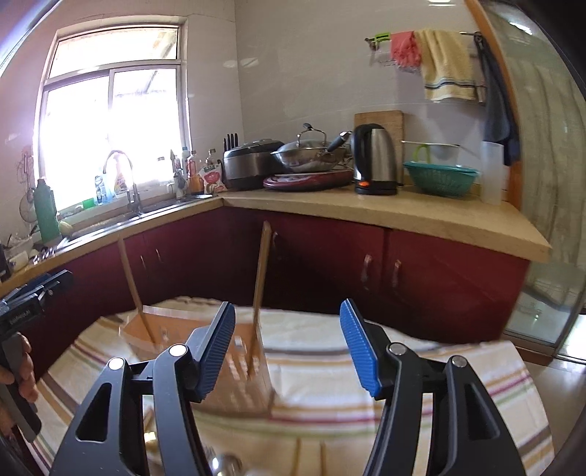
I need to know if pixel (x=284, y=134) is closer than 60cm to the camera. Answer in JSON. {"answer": false}
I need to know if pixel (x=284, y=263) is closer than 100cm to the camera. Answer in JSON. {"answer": true}
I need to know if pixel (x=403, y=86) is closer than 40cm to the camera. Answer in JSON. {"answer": false}
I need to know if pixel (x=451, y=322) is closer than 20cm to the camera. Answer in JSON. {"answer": false}
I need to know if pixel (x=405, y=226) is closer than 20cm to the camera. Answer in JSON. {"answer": false}
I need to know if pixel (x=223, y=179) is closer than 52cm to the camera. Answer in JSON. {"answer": false}
